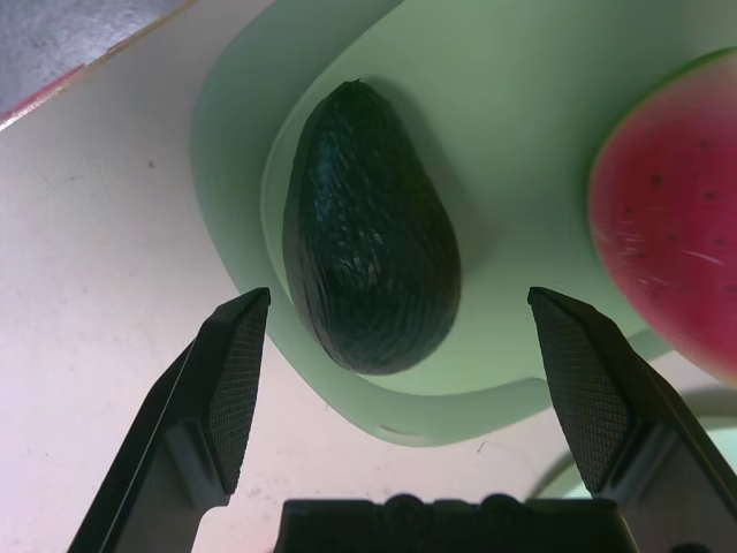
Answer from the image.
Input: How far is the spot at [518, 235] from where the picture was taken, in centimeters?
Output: approximately 18.1 centimeters
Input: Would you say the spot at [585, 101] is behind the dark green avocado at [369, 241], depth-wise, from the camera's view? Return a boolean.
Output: true
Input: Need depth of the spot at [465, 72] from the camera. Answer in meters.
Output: approximately 0.154 meters
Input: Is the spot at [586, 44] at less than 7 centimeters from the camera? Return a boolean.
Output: false
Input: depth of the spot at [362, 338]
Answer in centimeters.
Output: approximately 14.6 centimeters
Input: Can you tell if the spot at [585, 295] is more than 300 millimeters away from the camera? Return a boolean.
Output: false
